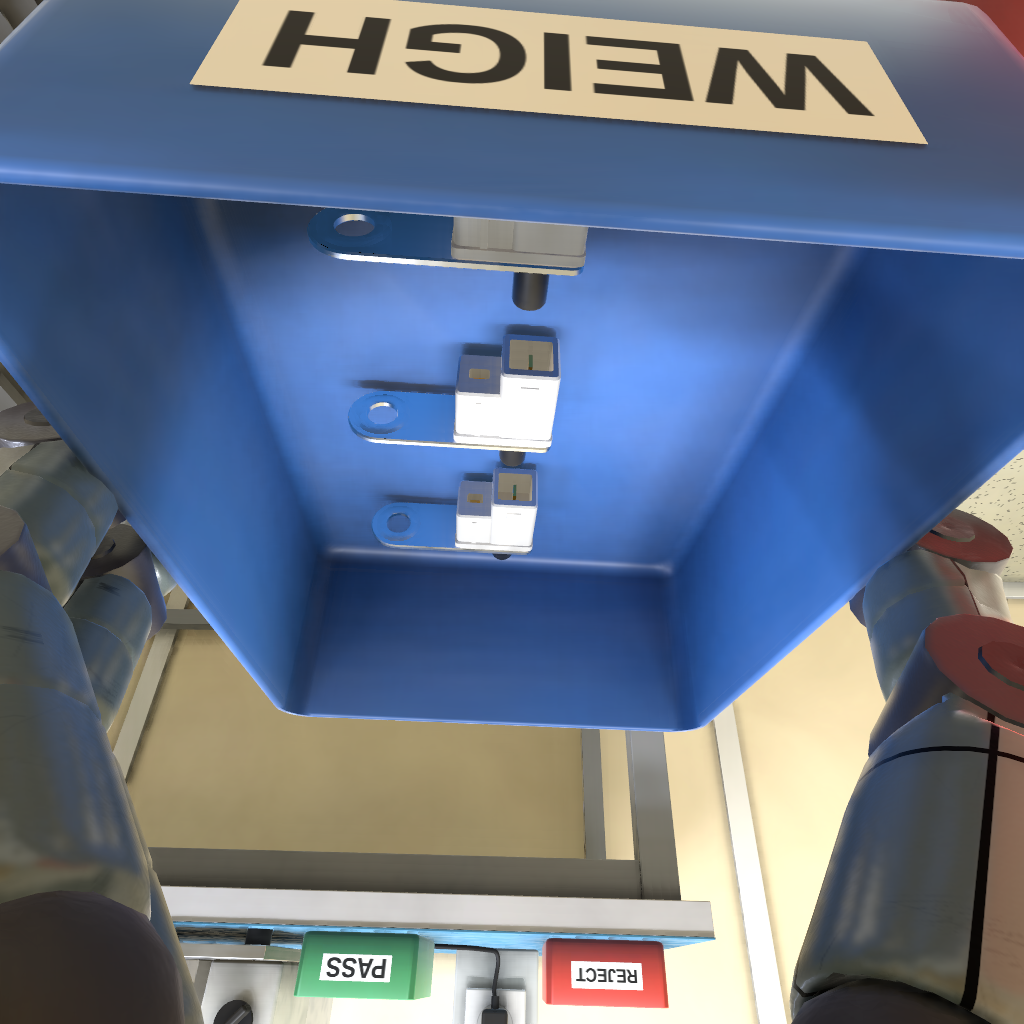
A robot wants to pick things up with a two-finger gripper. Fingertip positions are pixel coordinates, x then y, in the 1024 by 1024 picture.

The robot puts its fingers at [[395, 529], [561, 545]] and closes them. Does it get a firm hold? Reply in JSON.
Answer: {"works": false, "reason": "slips"}

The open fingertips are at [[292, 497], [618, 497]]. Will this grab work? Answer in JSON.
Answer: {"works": false, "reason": "blocked"}

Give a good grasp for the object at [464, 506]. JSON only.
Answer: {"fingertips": [[405, 475], [592, 496]]}

